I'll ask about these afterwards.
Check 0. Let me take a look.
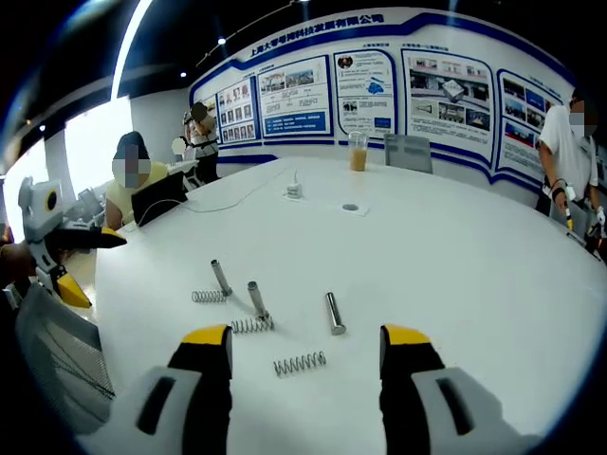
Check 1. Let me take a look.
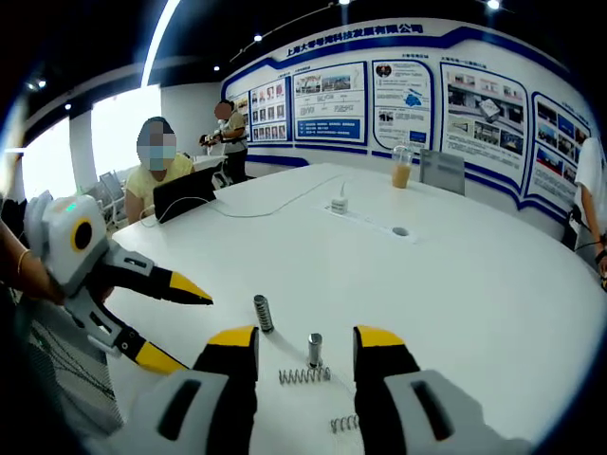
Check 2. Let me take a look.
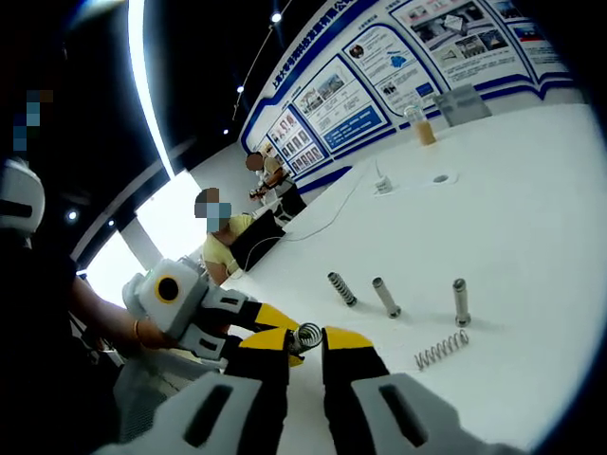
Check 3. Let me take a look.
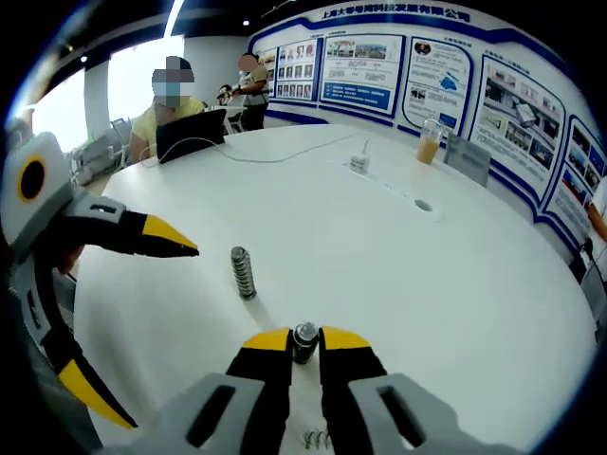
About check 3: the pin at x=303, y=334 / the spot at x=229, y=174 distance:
14.5in
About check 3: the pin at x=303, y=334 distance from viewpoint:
4.0in
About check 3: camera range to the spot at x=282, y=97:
115.2in
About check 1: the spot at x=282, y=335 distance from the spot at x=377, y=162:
88.8in
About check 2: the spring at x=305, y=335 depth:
4.2in
